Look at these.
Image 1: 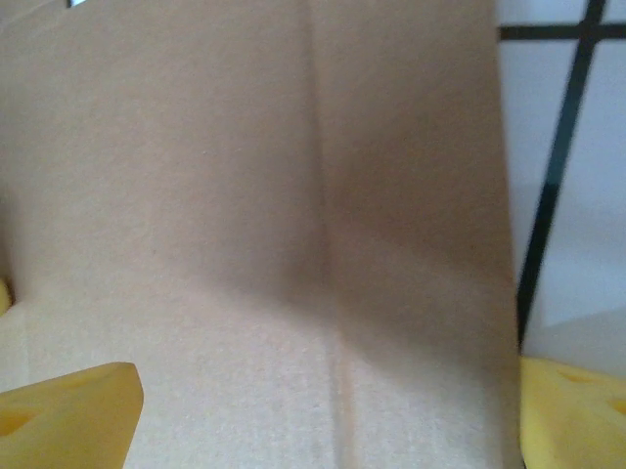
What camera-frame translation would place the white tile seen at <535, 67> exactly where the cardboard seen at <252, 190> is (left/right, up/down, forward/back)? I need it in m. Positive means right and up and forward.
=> [-0.071, -0.024, 0.034]
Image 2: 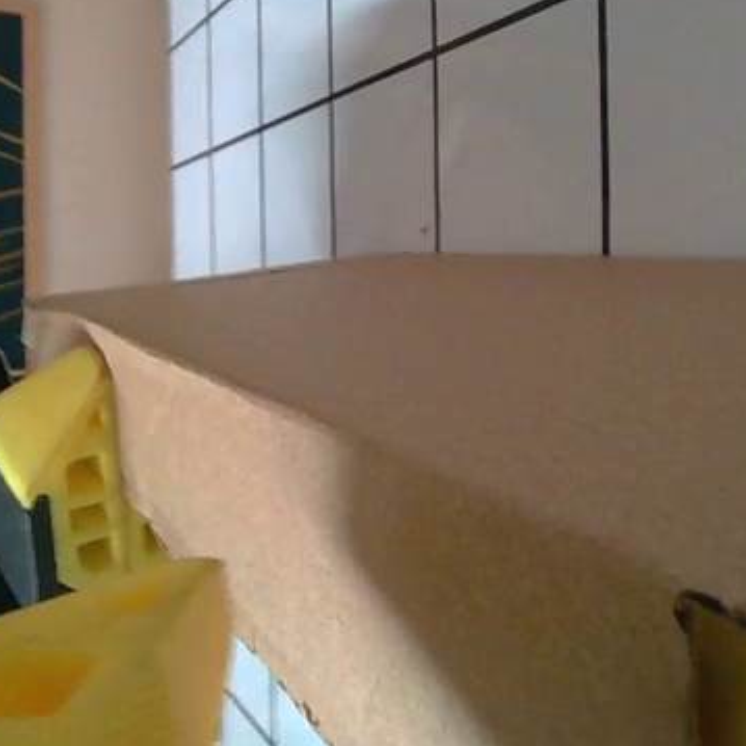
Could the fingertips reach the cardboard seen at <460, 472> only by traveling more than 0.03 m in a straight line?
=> no
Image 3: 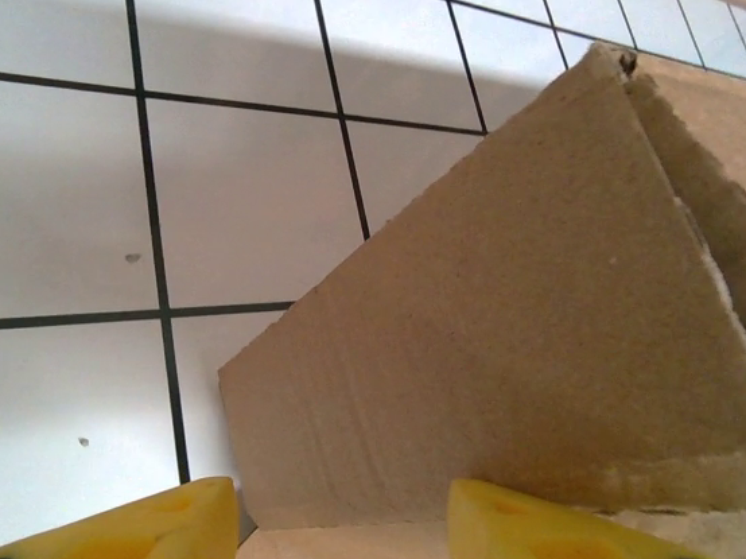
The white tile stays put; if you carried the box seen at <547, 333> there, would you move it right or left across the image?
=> left
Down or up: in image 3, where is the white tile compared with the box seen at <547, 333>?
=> up
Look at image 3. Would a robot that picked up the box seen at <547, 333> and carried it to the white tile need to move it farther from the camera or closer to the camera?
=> farther
